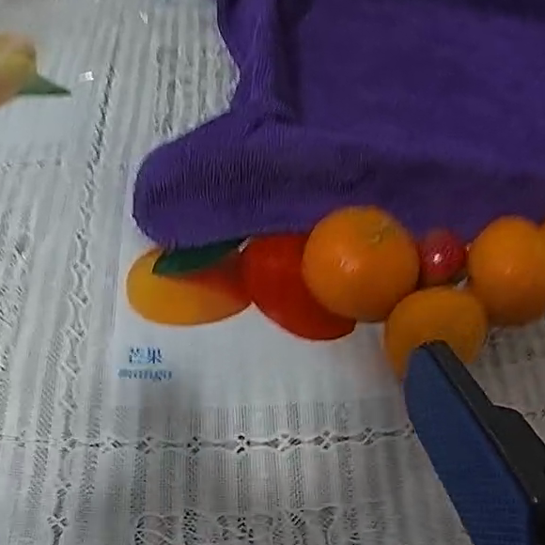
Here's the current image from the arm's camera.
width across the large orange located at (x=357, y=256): 0.038 m.
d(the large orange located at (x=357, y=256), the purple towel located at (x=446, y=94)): 0.149 m.
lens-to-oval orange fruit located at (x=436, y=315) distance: 0.170 m.
